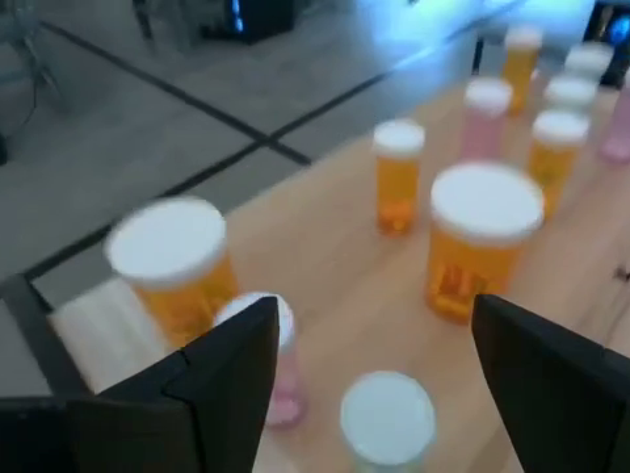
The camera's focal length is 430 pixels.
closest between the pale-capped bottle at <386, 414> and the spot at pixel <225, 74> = the pale-capped bottle at <386, 414>
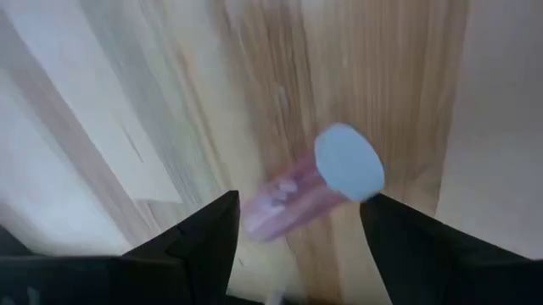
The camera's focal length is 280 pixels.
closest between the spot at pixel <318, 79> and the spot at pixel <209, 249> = the spot at pixel <209, 249>
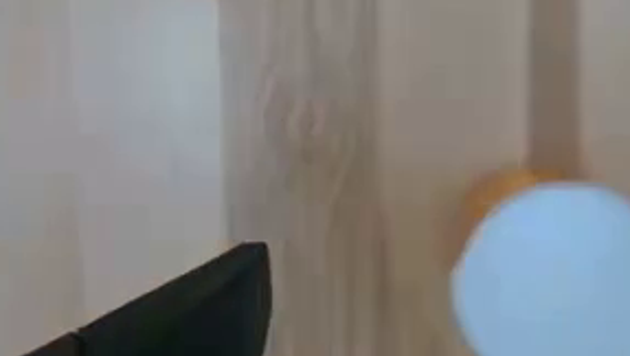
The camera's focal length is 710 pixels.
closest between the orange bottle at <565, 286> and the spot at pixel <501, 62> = the orange bottle at <565, 286>
